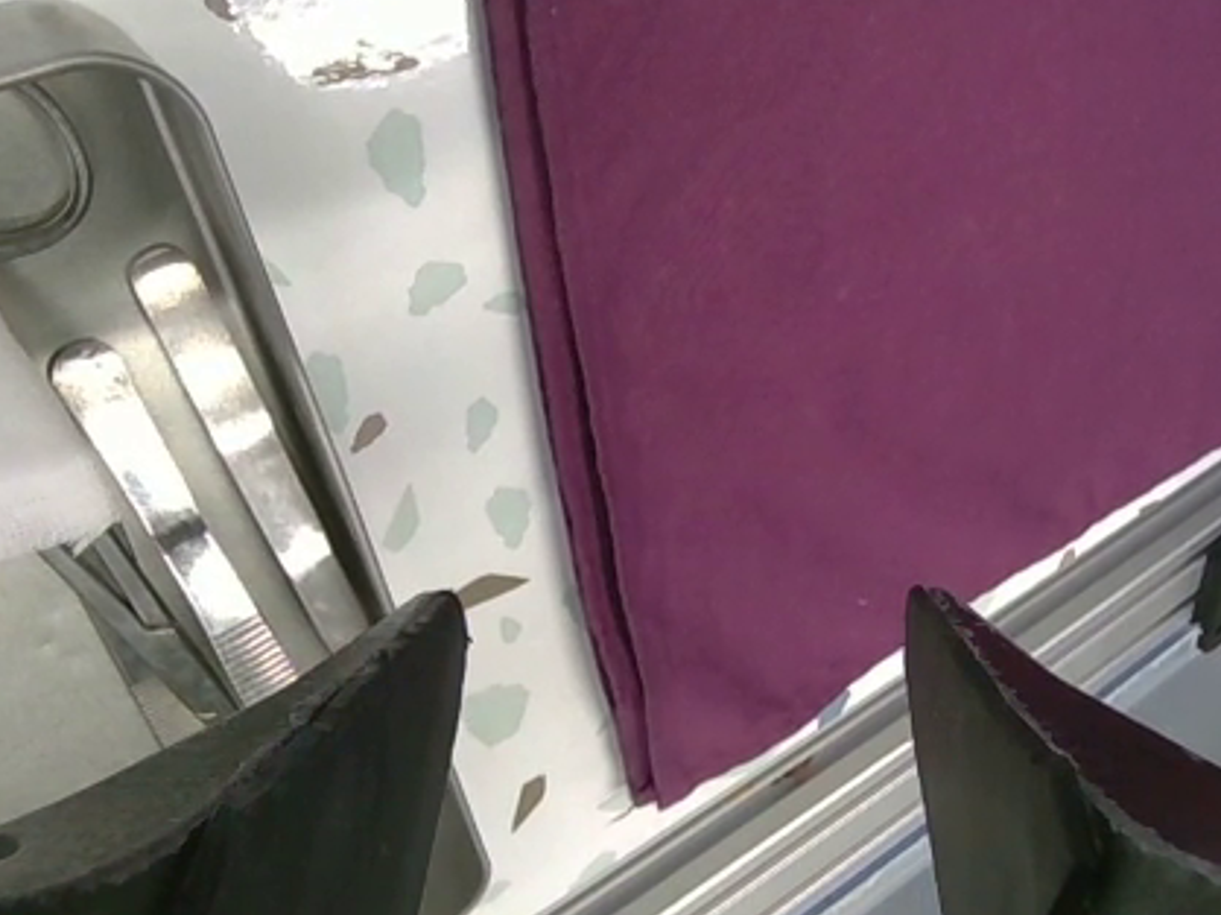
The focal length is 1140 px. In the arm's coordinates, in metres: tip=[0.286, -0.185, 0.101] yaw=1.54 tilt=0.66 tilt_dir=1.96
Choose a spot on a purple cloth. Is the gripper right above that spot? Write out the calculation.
Purple cloth: pixel (947, 51)
Spot straight below the gripper: (413, 322)
Offset right in the picture ≈ 0.128 m
Offset up in the picture ≈ 0.030 m
Picture right, in the arm's axes = (cos(yaw), sin(yaw)) = (cos(1.54), sin(1.54)) = (0.031, 1.000)
Picture up, in the arm's axes = (-sin(yaw), cos(yaw)) = (-1.000, 0.031)
Move = offset right · picture right + offset up · picture up = 0.128 · (0.031, 1.000) + 0.030 · (-1.000, 0.031) = (-0.026, 0.129) m
Goal = tip + move = (0.286, -0.185) + (-0.026, 0.129) = (0.260, -0.056) m
Length of the move = √((-0.026)² + 0.129²) = 0.132 m
Lined up (within 0.02 m)? 0.132 ≥ 0.02, so no
